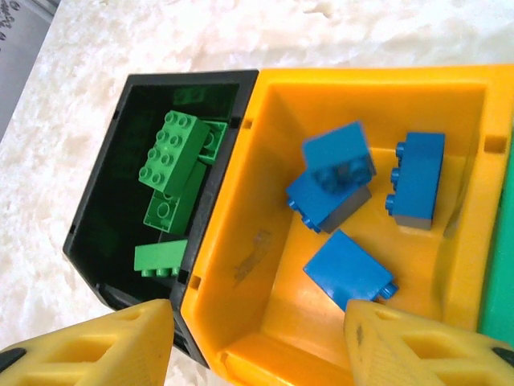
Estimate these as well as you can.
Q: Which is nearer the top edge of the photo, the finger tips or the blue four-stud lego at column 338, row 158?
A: The blue four-stud lego at column 338, row 158.
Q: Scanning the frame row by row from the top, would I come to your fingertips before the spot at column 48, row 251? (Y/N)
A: N.
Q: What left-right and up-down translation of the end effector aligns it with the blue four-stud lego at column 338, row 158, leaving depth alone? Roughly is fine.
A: Right by 0.04 m, up by 0.02 m.
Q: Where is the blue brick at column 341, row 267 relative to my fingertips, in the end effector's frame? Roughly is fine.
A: Right by 0.05 m, down by 0.04 m, forward by 0.07 m.
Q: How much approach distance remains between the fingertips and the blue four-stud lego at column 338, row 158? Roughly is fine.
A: About 0.09 m.
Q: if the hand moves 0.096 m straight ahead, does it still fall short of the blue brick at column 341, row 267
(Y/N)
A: N.
